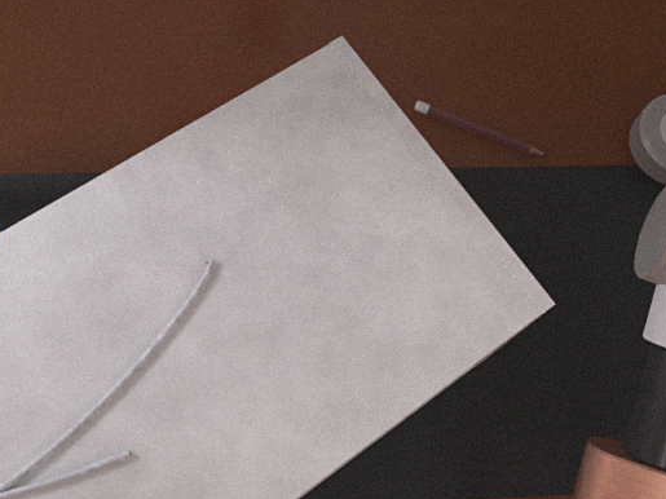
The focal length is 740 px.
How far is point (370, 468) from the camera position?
647 millimetres

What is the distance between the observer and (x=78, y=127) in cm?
74.2

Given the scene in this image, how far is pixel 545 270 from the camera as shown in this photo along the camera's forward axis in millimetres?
701

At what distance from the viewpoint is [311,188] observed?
1.596 ft

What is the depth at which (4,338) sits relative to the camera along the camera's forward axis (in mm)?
456

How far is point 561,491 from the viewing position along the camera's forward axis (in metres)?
0.642

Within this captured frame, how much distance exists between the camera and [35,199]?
718mm

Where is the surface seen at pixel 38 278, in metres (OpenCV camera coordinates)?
(-0.177, 0.017, 0.467)

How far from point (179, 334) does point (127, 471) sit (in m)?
0.081

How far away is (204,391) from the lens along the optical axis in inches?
17.61

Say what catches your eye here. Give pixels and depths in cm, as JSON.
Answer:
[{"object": "pencil", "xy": [476, 128], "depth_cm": 73.6}]

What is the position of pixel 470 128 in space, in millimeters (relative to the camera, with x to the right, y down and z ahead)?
(138, -122, 739)

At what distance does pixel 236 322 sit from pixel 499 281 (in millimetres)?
167
